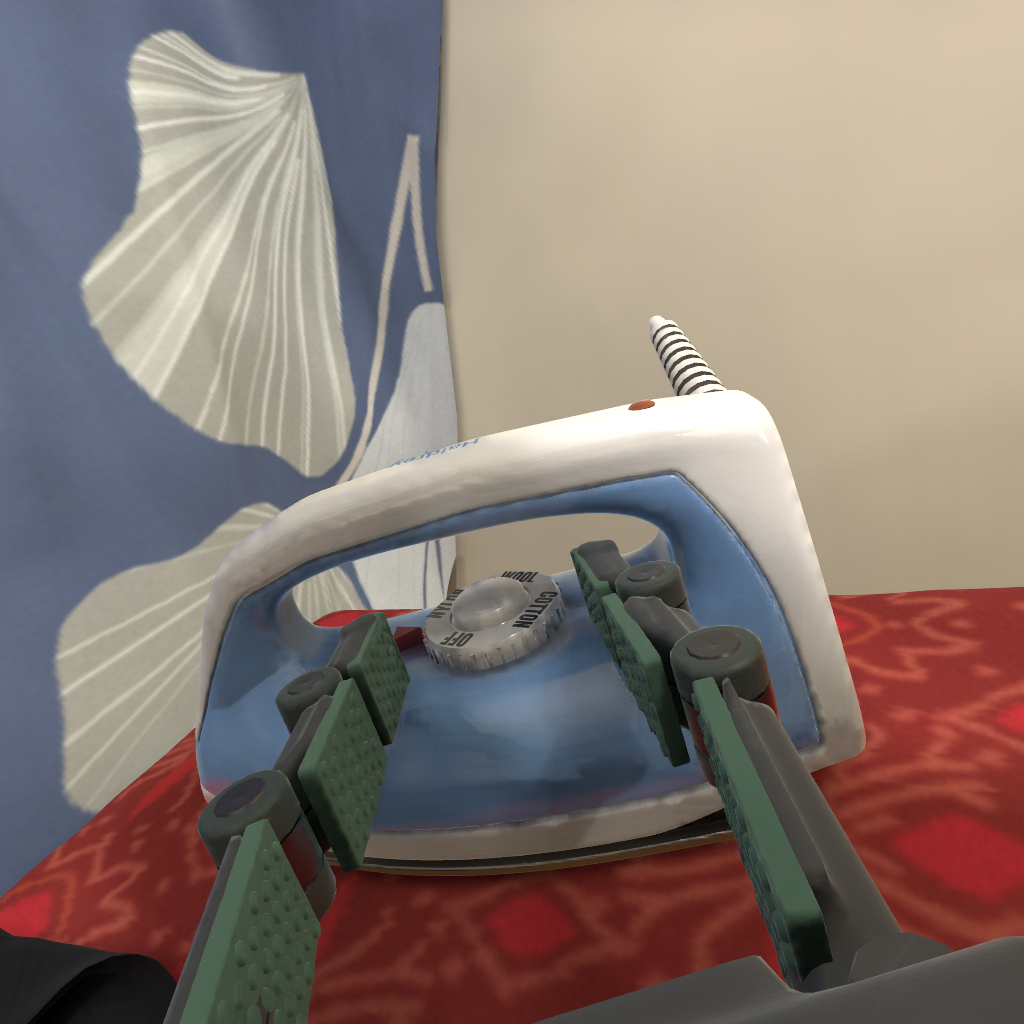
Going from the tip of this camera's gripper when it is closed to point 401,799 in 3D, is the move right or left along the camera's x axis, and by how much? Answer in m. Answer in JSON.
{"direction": "left", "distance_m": 0.028}

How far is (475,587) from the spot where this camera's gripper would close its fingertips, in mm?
55

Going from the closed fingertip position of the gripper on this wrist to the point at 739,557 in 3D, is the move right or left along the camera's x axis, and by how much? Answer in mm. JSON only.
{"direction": "right", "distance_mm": 70}

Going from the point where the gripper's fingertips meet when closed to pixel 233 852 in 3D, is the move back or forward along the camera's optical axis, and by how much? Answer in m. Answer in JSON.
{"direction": "back", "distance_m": 0.069}

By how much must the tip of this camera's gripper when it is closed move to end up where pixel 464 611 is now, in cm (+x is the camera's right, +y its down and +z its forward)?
(-1.0, -0.3, 4.0)

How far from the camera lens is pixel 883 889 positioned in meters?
0.152

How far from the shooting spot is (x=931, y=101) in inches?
13.60

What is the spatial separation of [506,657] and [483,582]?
0.119ft

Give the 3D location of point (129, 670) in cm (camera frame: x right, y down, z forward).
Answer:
(-22.1, 9.2, 35.4)

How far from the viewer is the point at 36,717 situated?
0.313m

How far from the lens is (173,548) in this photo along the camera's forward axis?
0.383 metres

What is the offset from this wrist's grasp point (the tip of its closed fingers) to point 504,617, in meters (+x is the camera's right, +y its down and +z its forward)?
(0.003, -0.001, 0.036)

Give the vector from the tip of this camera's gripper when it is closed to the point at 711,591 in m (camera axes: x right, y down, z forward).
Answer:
(0.064, -0.013, 0.011)

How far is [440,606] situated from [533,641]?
0.046 meters

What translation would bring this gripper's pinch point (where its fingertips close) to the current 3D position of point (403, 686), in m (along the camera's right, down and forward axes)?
(-0.026, 0.015, 0.013)

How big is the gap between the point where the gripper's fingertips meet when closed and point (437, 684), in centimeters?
4.0

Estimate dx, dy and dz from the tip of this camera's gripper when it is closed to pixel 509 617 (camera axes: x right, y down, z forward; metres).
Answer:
(0.005, -0.001, 0.037)

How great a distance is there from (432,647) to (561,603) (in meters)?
0.046

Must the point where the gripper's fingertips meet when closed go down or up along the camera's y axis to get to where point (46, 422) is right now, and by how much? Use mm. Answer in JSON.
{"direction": "up", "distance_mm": 84}

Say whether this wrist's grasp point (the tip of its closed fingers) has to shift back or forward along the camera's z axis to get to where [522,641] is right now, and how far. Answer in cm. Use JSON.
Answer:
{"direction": "forward", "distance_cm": 2.7}
